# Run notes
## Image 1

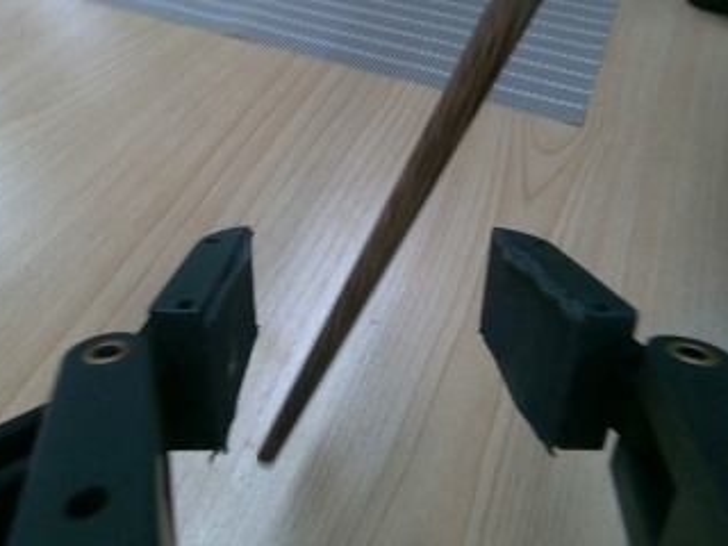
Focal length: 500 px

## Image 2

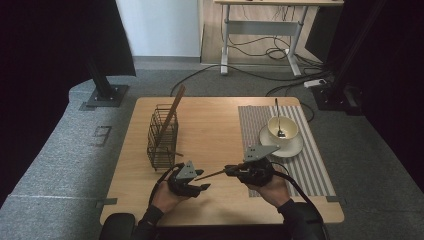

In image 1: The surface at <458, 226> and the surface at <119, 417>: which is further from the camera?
The surface at <458, 226>.
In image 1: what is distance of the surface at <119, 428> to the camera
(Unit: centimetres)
5.9 cm.
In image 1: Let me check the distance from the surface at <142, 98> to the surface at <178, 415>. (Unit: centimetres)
20.3 cm.
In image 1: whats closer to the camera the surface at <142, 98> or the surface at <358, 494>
The surface at <358, 494>.
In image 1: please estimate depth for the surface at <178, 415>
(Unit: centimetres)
8.1 cm.
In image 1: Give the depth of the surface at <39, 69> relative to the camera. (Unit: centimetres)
24.7 cm.
